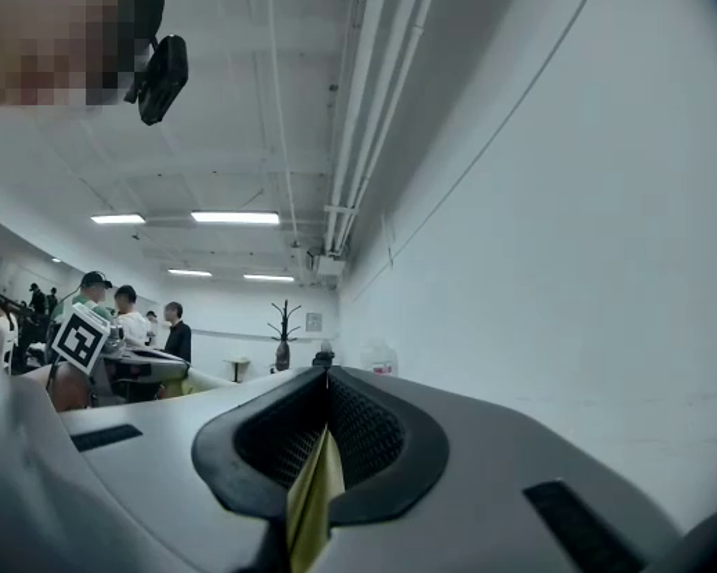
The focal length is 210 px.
The depth at the spot at pixel (x=234, y=137) is 6.5 feet.
The camera is separated from the spot at pixel (x=244, y=324) by 17.1 feet.
The distance from the camera to the spot at pixel (x=146, y=283) is 13.5 feet.
The distance between the camera and the spot at pixel (x=373, y=151) comes out to 4.8 feet.
The Euclidean distance from the spot at pixel (x=313, y=100) to the spot at pixel (x=291, y=71) measures 1.3 feet.
